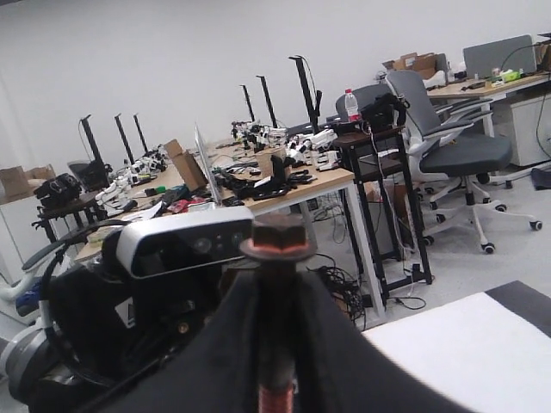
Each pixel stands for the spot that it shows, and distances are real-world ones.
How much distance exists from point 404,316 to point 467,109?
1.525m

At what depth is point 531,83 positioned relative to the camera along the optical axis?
3133 mm

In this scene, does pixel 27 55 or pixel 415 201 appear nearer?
pixel 415 201

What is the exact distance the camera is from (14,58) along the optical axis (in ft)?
13.792

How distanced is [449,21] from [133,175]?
378.0 cm

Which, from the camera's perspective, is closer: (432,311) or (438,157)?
(432,311)

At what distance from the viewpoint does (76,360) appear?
0.257m

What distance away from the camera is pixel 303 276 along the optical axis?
11.3 centimetres

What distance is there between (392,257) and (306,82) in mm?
1160

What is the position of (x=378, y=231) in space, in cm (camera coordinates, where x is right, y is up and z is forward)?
(60.7, -26.1, 250.2)

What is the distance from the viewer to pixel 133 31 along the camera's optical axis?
4.298 m

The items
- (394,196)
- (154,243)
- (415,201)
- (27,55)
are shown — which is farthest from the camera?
(27,55)

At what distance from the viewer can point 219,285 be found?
22.0cm

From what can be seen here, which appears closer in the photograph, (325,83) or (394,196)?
(394,196)

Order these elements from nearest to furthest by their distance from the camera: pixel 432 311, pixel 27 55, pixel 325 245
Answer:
pixel 432 311 → pixel 325 245 → pixel 27 55

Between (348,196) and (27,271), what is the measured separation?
5.945 feet

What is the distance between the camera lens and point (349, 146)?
2034mm

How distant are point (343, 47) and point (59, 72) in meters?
2.949

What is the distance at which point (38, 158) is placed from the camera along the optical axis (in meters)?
4.462

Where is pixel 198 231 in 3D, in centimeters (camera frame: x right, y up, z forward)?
(-3.8, -2.2, 20.8)

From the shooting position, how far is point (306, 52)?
14.916 feet

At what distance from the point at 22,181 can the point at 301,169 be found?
2937mm

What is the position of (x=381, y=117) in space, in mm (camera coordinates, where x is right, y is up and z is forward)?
(517, 340, 2063)
